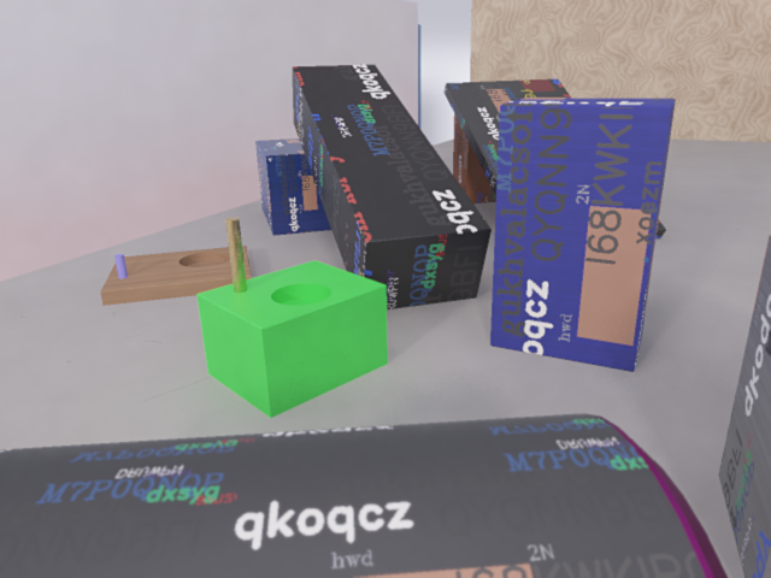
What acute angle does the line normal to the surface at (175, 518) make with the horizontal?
about 79 deg
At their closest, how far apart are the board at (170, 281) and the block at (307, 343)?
about 0.077 m
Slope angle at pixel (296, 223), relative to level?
about 90 deg
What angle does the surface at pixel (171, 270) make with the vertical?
about 90 deg
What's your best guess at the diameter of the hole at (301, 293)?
about 0.025 m
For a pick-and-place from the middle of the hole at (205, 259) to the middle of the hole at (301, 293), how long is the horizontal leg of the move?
about 0.163 m
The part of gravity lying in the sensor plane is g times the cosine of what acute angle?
about 21 deg
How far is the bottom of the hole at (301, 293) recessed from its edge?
about 0.007 m
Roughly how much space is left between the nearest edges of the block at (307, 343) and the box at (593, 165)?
about 0.050 m
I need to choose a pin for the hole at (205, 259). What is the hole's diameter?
about 0.033 m
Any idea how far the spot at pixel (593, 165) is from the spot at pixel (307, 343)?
about 0.131 m
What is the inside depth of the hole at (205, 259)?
about 0.007 m
